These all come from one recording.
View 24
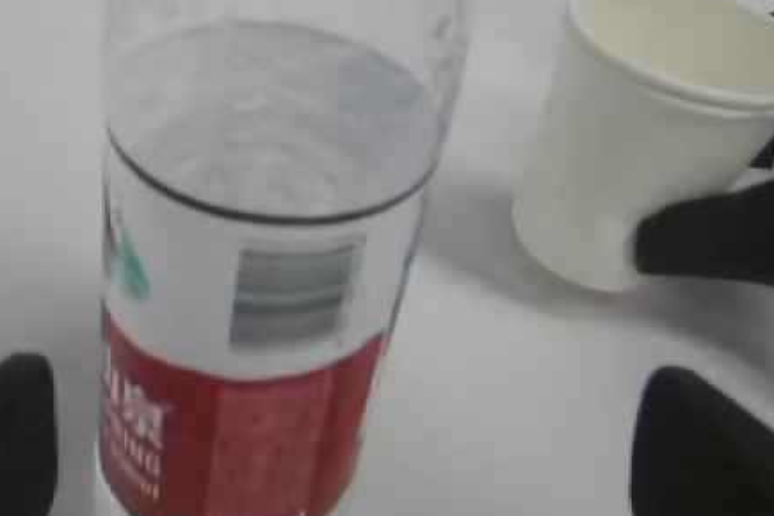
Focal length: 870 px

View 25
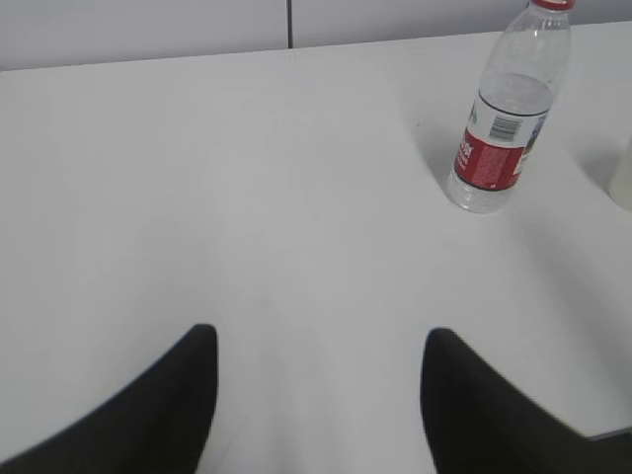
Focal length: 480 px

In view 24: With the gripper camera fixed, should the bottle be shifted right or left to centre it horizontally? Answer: right
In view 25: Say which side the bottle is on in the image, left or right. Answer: right
